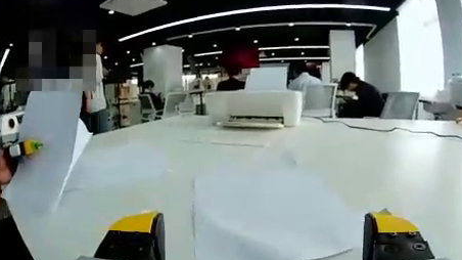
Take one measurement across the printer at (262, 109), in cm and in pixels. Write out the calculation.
True span ~ 40.5 cm
Edge pixels: (208, 109), (301, 109)
Span in the image = 301 - 208 = 93 px
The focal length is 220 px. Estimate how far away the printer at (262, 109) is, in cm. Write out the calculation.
Depth = focal length * true span / span in the image = 220 * 40.5 / 93 = 95.8 cm
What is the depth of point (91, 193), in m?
0.266
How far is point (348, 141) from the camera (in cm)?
60.5
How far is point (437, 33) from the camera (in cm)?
214.5
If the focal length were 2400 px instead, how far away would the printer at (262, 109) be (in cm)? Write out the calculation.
Depth = focal length * true span / span in the image = 2400 * 40.5 / 93 = 1045.2 cm
